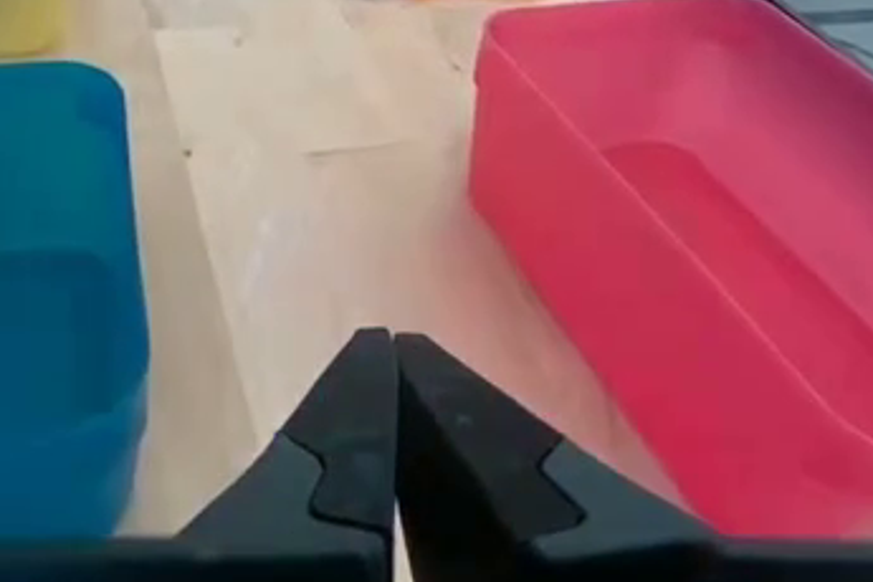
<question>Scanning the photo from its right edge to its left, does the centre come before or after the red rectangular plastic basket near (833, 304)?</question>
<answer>after</answer>
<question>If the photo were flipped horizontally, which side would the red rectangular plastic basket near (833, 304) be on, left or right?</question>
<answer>left</answer>
